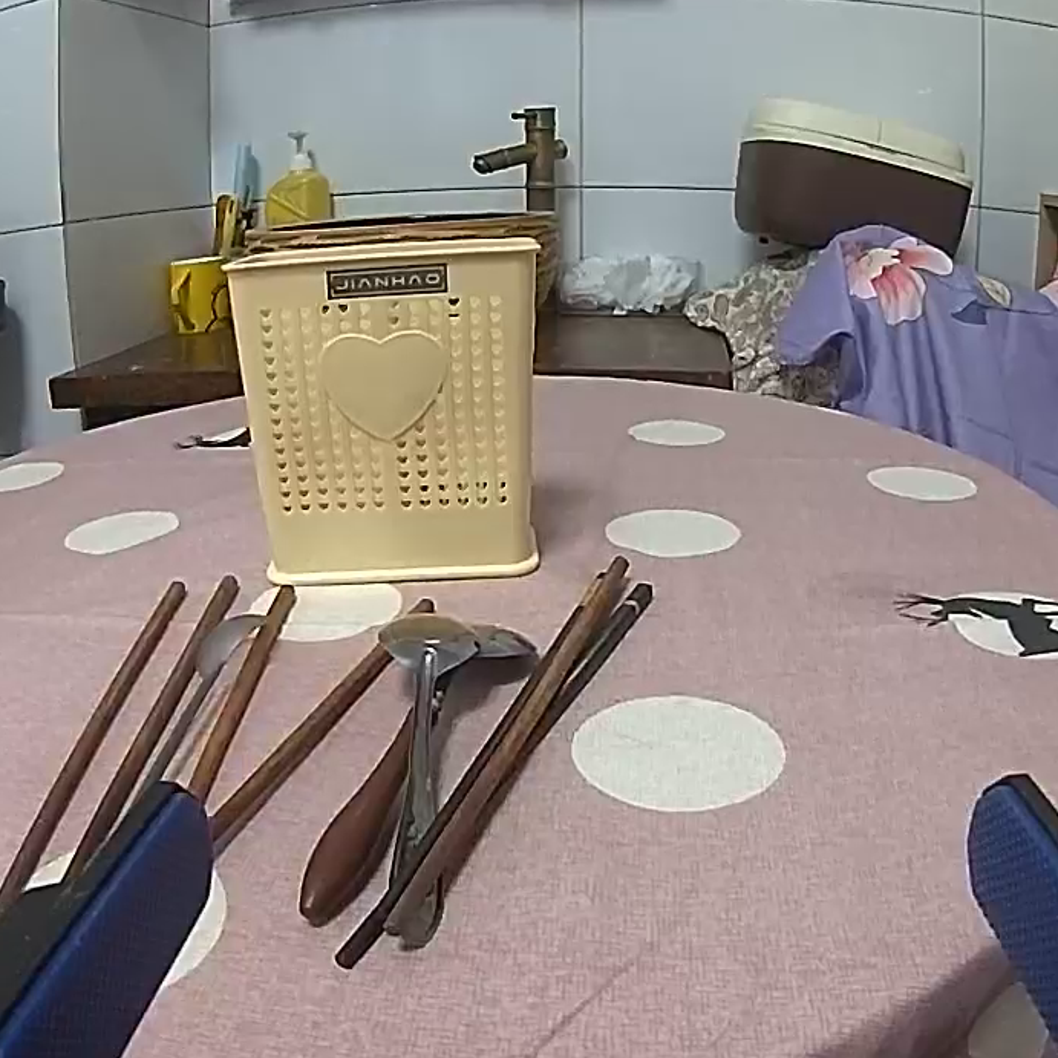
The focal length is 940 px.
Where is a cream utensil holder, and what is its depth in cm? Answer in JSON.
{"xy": [385, 362], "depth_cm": 40.4}
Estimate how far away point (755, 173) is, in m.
1.11
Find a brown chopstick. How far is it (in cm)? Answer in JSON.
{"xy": [172, 597], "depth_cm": 41.2}
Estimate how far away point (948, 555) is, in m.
0.46
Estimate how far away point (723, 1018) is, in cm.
19.8
